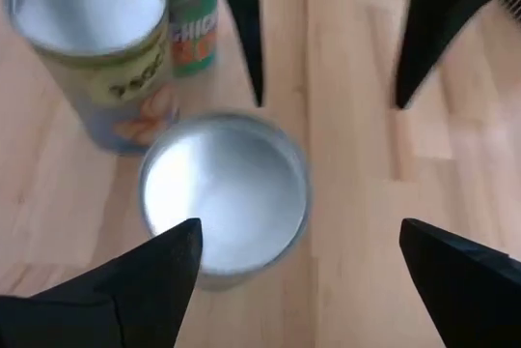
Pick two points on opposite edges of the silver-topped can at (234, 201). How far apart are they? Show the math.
True size ≈ 6.8 cm
Endpoints: (168, 129), (283, 255)
Apparent size = √((283 − 168)² + (255 − 129)²) = 171 px
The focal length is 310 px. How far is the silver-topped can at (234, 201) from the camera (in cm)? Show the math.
Depth = focal length × true size ÷ apparent size = 310 × 6.8 ÷ 171 = 12.3 cm
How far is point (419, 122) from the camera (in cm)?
28.6
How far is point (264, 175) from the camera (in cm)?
13.1
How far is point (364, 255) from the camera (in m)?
0.227
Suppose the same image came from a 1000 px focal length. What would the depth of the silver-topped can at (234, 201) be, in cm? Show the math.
Depth = focal length × true size ÷ apparent size = 1000 × 6.8 ÷ 171 = 39.8 cm
